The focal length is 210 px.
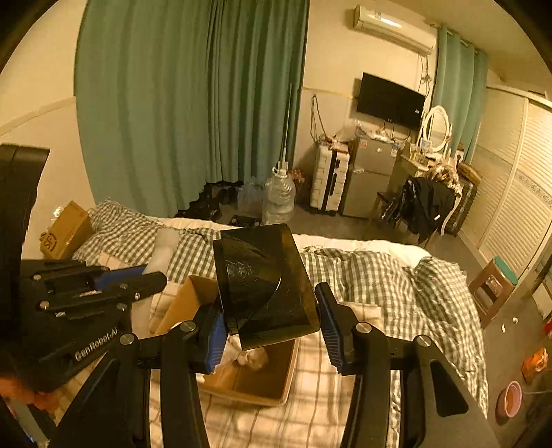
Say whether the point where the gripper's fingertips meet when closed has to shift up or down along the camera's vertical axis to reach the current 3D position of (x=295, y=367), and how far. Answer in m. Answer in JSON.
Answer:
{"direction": "down", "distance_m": 0.210}

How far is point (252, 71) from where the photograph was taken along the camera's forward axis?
1.54m

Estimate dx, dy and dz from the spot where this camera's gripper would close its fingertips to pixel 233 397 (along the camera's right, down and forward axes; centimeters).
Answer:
(-6.0, 20.1, 9.8)

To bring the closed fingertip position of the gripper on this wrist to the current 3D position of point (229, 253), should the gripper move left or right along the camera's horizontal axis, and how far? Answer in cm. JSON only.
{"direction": "left", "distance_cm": 2.6}

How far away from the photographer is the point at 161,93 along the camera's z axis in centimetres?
109.5

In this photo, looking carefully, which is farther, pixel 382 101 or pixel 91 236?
pixel 382 101

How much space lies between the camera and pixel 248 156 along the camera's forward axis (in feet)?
6.74

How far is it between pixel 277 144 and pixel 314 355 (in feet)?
6.42

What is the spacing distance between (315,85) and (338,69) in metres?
0.28

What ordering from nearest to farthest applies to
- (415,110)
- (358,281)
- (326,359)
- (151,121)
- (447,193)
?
(326,359) → (358,281) → (447,193) → (151,121) → (415,110)

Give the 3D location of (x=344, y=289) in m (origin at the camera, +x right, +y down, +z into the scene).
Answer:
(0.158, 0.134, 0.450)

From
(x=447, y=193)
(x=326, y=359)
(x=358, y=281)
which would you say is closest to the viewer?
(x=326, y=359)

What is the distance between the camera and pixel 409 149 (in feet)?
5.52

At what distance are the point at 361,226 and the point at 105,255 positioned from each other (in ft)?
6.24

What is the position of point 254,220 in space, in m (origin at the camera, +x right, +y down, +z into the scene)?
(-0.172, -0.081, 1.797)

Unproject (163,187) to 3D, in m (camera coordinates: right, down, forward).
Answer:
(-0.850, -0.324, 1.448)

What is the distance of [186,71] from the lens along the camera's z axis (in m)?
1.25

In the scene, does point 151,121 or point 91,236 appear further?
point 151,121

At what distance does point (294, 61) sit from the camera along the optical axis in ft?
4.87

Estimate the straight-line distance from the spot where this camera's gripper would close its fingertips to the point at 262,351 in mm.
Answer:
271

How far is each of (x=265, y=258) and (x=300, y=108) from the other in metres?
2.04

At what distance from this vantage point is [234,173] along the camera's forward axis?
216.7 cm

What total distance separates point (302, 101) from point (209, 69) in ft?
3.12

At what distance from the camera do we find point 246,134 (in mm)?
1915

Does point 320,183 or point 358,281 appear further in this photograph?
point 320,183

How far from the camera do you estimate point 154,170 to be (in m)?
1.28

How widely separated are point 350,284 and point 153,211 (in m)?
1.43
